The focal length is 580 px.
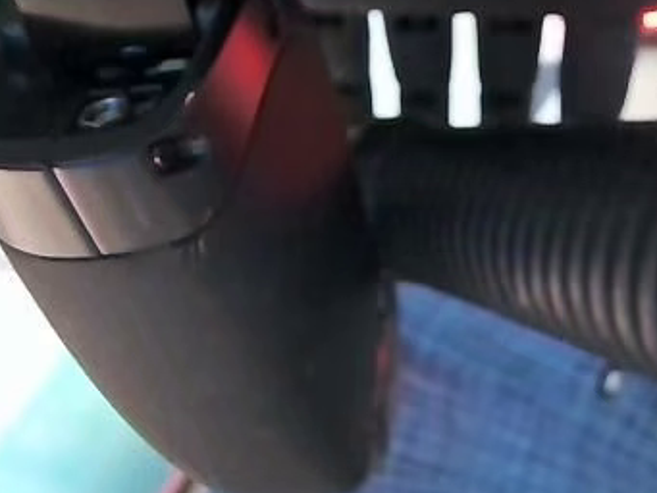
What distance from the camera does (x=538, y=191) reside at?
0.085 meters

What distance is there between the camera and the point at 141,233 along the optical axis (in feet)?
0.219

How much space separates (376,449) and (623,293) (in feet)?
0.169

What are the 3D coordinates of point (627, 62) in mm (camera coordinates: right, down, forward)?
(61, -38, 108)

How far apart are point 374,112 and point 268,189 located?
0.061 metres

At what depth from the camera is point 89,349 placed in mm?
79

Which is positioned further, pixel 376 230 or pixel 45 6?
pixel 376 230

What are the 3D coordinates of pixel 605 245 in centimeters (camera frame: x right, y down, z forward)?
(3.8, 0.0, 7.4)

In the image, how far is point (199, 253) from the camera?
0.227 ft

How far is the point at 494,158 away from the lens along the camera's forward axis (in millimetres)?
96

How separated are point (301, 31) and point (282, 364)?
0.044 metres

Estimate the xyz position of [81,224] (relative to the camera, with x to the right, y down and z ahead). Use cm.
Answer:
(-2.5, -0.2, 6.6)

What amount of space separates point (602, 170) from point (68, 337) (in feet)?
0.242

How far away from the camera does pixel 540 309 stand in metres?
0.085

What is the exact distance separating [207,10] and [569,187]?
54 millimetres

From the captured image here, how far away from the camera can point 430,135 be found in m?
0.111

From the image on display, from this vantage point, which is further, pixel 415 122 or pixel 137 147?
pixel 415 122

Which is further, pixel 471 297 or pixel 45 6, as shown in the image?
pixel 471 297

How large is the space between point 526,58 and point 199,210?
77 millimetres

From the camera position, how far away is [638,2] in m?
0.077

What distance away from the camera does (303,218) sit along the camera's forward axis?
0.252 feet
